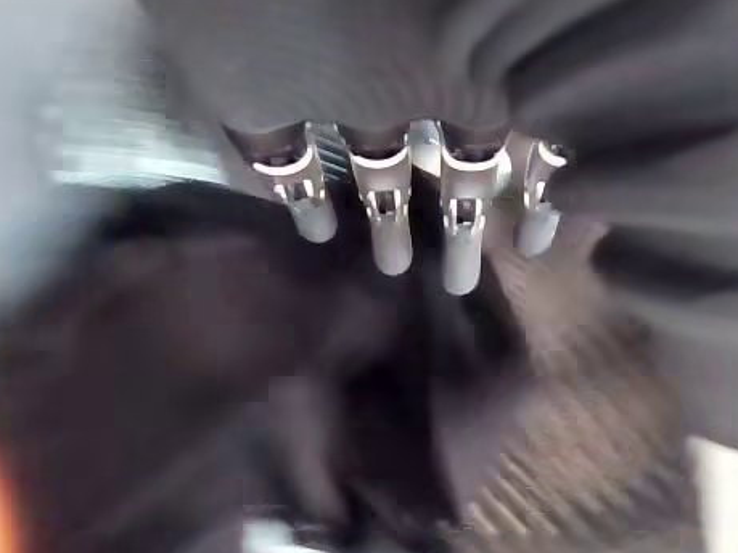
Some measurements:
* **range to pixel (90, 245):** 4.8 inches
* **pixel (481, 108) depth value:** 3.0 inches
* **pixel (26, 385) to pixel (254, 304) dist:** 1.9 inches
* **camera-to-pixel (692, 351) distance:** 2.6 inches
